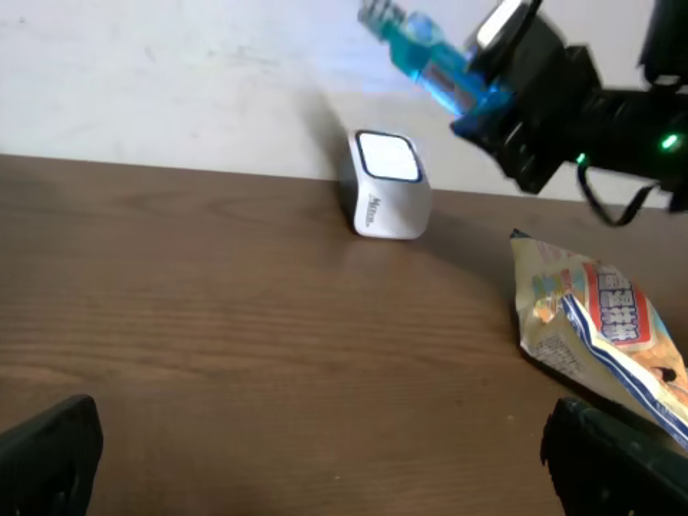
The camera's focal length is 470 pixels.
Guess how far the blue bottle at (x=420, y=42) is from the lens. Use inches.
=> 15.3 inches
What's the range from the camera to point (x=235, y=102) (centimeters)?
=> 55.7 centimeters
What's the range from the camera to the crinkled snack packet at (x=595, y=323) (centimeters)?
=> 36.7 centimeters
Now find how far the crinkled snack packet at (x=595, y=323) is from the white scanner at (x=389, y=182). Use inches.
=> 9.4 inches
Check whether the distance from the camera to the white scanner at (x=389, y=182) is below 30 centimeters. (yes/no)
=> no
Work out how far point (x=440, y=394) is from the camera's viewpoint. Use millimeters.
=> 349 millimeters
